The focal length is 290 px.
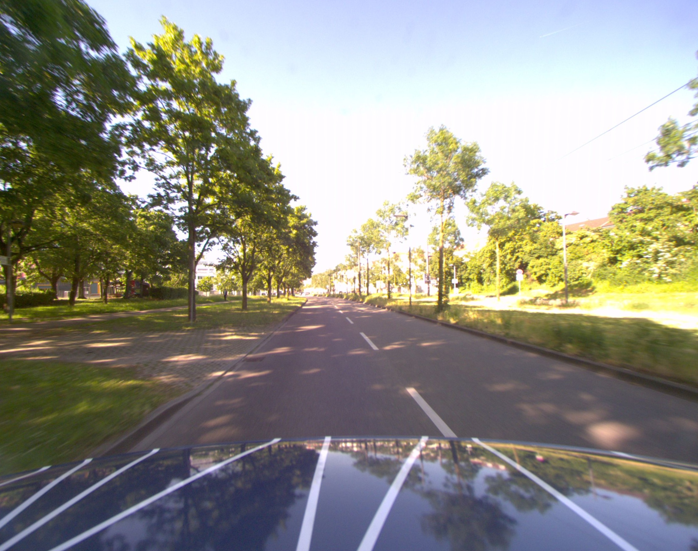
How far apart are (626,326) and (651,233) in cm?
2617

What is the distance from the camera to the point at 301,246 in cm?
2197

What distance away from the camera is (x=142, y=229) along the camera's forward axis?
81.0ft

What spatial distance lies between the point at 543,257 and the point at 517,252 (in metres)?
3.13

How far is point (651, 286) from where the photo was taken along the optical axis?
25300 mm

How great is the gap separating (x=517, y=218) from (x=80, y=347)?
26.6m

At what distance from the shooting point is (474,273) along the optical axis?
55875 millimetres

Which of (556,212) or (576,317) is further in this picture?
(556,212)

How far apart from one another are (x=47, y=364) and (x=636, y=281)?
124ft

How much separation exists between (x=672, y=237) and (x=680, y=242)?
825 mm

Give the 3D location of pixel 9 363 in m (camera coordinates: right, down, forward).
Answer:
(-7.89, 2.04, 5.93)

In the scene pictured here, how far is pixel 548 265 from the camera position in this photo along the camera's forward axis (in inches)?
1441

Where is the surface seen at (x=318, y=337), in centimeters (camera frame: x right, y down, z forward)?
(-116, 227, 1027)

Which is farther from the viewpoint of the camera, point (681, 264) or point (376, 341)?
point (681, 264)

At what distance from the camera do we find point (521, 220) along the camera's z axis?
921 inches

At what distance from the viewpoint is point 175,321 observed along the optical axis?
45.0ft

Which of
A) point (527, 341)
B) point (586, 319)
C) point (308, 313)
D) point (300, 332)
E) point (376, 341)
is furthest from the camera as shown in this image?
point (308, 313)

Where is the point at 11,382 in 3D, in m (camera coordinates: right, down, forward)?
(-5.88, 1.85, 4.43)

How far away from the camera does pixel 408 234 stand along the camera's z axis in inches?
913

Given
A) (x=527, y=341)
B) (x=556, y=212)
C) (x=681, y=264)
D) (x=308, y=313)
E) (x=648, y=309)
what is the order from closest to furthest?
(x=527, y=341) → (x=648, y=309) → (x=308, y=313) → (x=681, y=264) → (x=556, y=212)

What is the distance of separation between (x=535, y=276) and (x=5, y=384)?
44.1 meters

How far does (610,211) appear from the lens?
3752 centimetres

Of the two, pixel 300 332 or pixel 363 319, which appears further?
pixel 363 319
